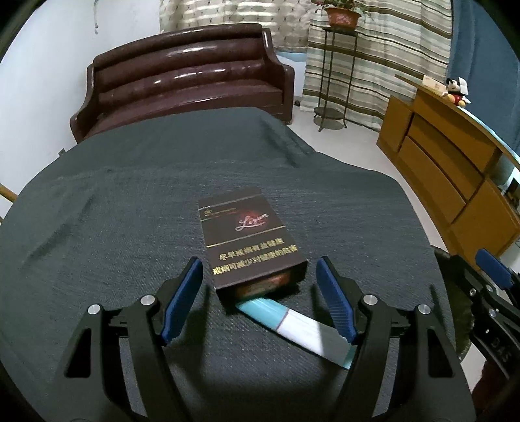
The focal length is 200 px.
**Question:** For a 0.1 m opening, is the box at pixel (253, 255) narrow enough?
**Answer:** Yes

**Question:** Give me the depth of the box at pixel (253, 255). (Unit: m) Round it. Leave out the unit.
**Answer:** 0.12

